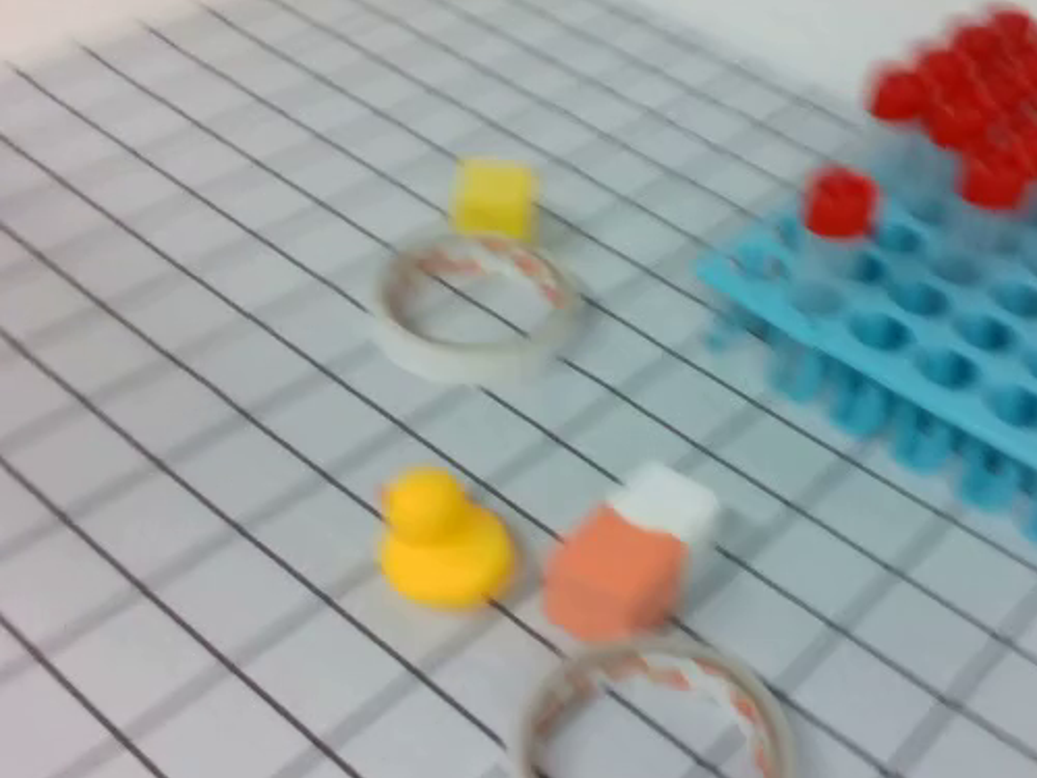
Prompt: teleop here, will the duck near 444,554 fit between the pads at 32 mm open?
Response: no

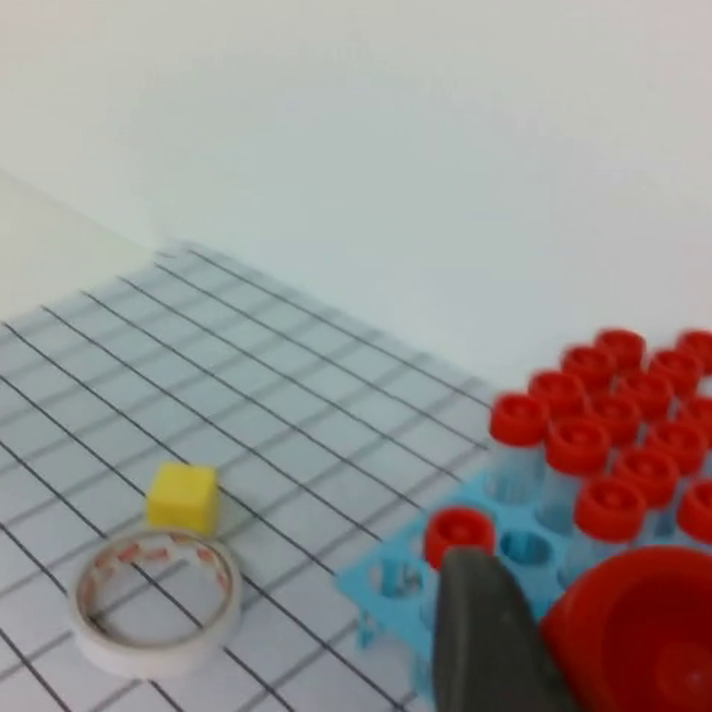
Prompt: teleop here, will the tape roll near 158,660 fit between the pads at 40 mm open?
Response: no

